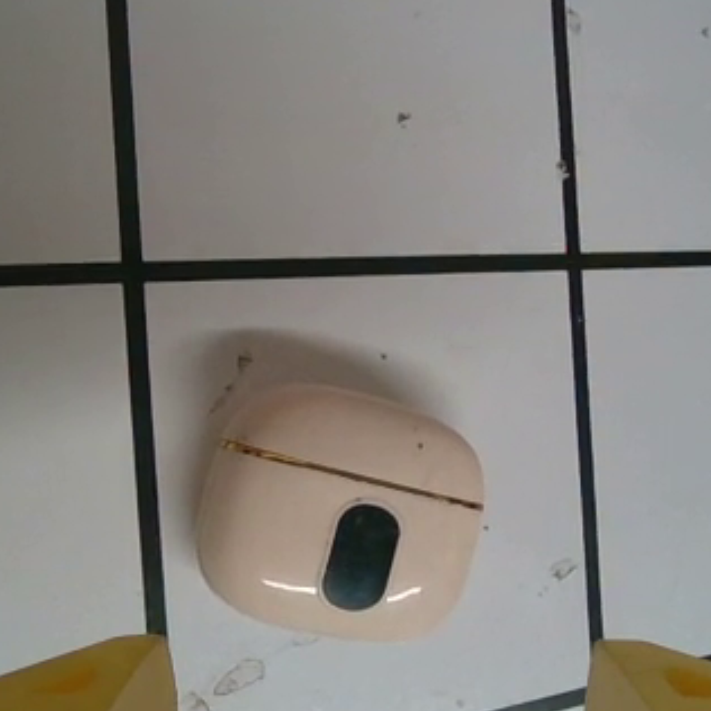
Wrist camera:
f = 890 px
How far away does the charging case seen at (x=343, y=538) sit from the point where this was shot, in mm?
approximately 157 millimeters

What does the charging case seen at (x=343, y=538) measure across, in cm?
approximately 5.1 centimeters

